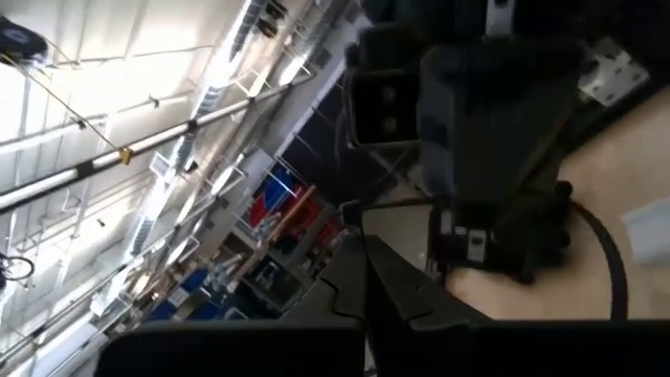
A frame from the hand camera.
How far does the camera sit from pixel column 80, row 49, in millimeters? 2539 millimeters.
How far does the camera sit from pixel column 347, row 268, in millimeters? 80 millimeters.
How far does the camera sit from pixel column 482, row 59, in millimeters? 116 millimeters.
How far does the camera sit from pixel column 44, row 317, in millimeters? 4162 millimeters.
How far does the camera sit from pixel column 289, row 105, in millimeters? 4796 millimeters.
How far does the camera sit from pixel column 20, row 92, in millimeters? 2361 millimeters.
